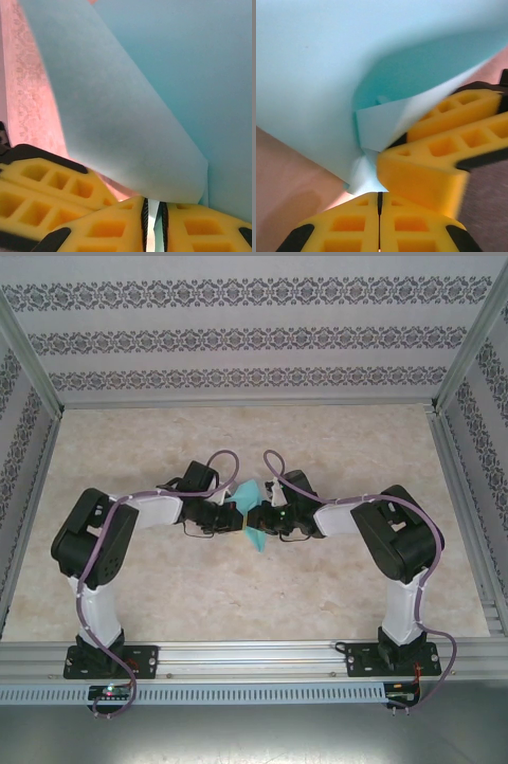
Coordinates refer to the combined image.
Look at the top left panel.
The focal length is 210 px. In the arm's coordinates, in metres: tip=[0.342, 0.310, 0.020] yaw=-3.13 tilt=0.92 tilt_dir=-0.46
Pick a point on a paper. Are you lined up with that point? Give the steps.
Paper: pixel (249, 77)
Going straight down, the gripper lands at: (160, 203)
Error right in the picture: about 0.037 m
Error up in the picture: about 0.054 m
Picture right, in the arm's axes = (cos(yaw), sin(yaw)) = (cos(-3.13), sin(-3.13)) = (-1.000, -0.012)
Picture up, in the arm's axes = (-sin(yaw), cos(yaw)) = (0.012, -1.000)
Move = error right * picture right + error up * picture up = 0.037 * (-1.000, -0.012) + 0.054 * (0.012, -1.000) = (-0.036, -0.054) m
Target = tip + move = (0.342, 0.310) + (-0.036, -0.054) = (0.306, 0.256) m
Distance to move = sqrt((-0.036)^2 + (-0.054)^2) = 0.065 m
Lined up (within 0.02 m)? 0.065 >= 0.02, so no
